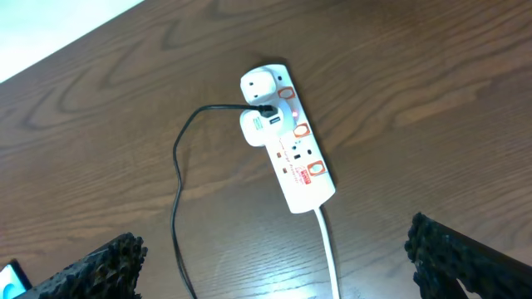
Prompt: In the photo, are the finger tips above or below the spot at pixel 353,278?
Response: Above.

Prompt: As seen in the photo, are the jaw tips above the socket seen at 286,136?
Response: No.

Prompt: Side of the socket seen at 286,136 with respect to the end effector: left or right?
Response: Right.

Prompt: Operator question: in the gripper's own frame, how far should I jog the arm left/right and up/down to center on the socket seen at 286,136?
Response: 2.9 cm to the right, 6.5 cm down.

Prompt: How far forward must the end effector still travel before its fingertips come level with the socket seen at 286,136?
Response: Approx. 26.4 cm.

